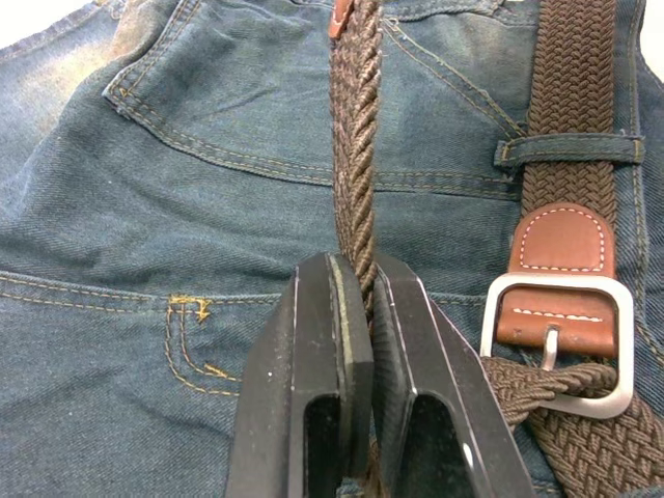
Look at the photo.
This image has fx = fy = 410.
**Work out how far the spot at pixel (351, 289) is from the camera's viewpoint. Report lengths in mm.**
~72 mm.

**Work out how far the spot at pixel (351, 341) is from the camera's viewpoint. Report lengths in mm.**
~63 mm.

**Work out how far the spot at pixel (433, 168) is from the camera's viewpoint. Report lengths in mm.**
~173 mm.

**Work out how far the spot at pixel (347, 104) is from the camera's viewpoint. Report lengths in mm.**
~82 mm.

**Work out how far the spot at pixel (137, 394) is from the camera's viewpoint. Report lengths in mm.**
~134 mm.

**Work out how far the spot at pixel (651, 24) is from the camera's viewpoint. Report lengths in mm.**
~183 mm.

